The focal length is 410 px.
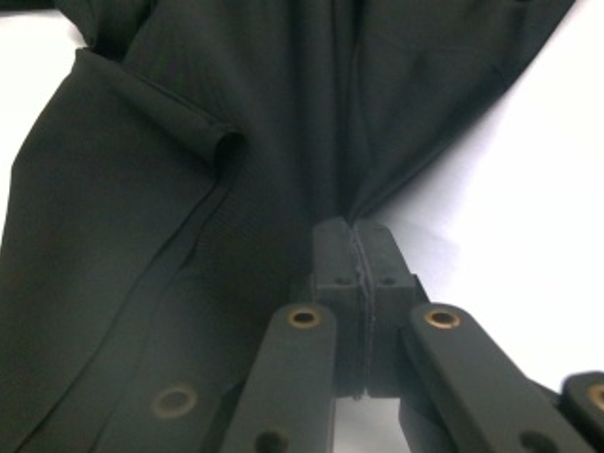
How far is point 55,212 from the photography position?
147mm

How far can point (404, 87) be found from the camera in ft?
0.459

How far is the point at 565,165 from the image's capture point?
0.444ft

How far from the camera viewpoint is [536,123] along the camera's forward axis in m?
0.140

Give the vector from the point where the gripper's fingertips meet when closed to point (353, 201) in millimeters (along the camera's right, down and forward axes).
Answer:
(4, -14, 6)

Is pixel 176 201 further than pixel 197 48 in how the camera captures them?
No

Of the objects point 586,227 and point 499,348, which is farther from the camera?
point 586,227

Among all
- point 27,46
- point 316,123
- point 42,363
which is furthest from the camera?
point 27,46

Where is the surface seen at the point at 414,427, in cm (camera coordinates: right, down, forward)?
(1.9, 3.5, 7.0)

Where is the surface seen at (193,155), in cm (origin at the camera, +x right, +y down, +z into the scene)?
(-3.9, -2.5, 14.7)

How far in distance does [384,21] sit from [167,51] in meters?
0.091

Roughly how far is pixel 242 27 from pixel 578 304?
158mm

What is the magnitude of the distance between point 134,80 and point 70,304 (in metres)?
0.095

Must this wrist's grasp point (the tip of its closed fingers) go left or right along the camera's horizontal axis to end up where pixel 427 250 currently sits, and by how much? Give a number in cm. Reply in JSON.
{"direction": "right", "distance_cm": 2.7}

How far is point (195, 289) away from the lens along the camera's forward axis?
0.117 meters

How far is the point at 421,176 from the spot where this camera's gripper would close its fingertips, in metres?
0.033

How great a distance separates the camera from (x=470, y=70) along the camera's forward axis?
14.0 cm

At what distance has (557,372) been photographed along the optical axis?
10.9 centimetres

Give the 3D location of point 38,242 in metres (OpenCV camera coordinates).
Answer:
(-0.089, 0.005, 0.140)

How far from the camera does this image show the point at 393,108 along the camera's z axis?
5.32 inches

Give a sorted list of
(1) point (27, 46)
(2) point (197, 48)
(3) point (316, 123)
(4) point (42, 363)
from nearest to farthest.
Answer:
(4) point (42, 363) < (3) point (316, 123) < (2) point (197, 48) < (1) point (27, 46)

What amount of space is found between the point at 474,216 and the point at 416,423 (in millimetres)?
82

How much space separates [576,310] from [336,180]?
7.8 cm

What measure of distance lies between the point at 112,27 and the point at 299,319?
0.190 meters

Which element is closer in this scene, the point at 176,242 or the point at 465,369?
the point at 465,369

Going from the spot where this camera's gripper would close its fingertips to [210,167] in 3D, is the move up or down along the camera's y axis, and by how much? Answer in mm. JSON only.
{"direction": "up", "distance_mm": 27}

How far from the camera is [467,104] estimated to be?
0.433ft
